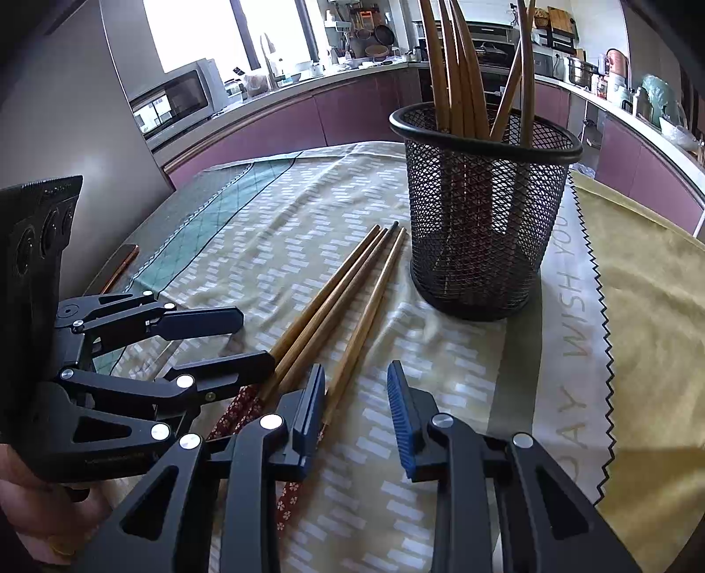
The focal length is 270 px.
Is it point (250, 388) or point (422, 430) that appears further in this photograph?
point (250, 388)

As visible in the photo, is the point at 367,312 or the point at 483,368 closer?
the point at 483,368

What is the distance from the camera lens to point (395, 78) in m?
1.49

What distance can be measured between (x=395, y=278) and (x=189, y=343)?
0.492 feet

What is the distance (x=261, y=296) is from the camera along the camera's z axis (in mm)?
182

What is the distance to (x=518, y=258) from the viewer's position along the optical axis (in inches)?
4.16

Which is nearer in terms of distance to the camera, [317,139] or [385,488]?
[385,488]

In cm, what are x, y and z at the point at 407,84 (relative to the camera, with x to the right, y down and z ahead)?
(43.1, -179.9, 163.6)

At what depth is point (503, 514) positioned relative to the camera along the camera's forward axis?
49 mm

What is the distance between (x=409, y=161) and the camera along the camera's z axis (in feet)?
0.35

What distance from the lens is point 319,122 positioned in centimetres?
98.7

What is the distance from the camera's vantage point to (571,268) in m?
0.14

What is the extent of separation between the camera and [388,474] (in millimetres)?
100

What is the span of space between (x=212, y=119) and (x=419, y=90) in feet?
6.17

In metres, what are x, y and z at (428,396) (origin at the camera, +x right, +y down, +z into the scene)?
(0.027, 0.033, 0.092)

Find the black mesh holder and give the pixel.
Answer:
(485,229)

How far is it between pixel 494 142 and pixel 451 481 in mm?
97

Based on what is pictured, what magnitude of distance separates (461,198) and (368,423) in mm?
104
